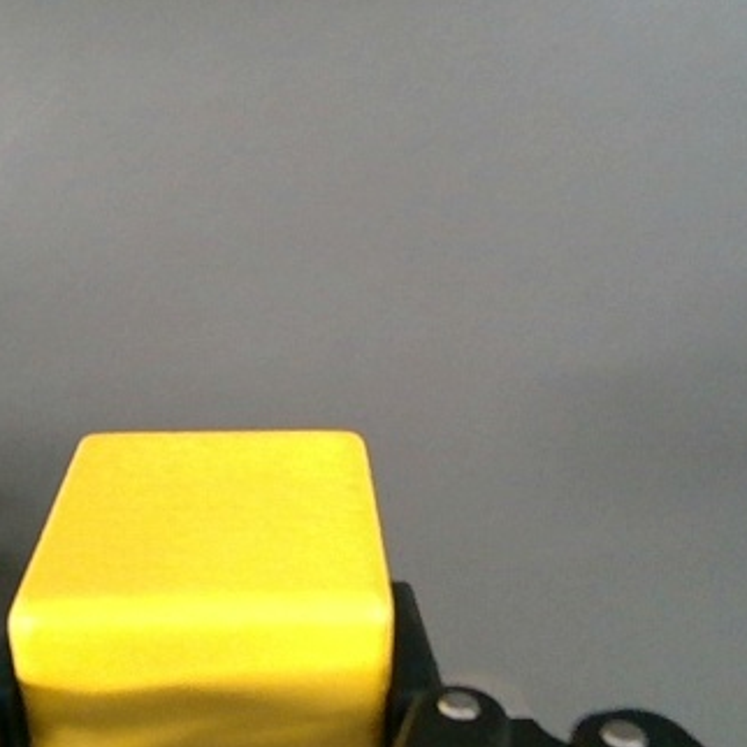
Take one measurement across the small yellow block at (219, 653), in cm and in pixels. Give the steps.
True size: about 4.7 cm
Opposite edges: (15, 653), (388, 653)
Size in the image = 388 - 15 = 373 px
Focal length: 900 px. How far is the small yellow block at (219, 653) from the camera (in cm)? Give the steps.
Distance from the camera = focal length * true size / size in the image = 900 * 4.7 / 373 = 11.3 cm
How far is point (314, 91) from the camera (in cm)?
41.9
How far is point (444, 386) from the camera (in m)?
0.440
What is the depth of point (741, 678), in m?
0.456
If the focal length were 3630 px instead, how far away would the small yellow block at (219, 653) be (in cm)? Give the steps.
Distance from the camera = focal length * true size / size in the image = 3630 * 4.7 / 373 = 45.7 cm
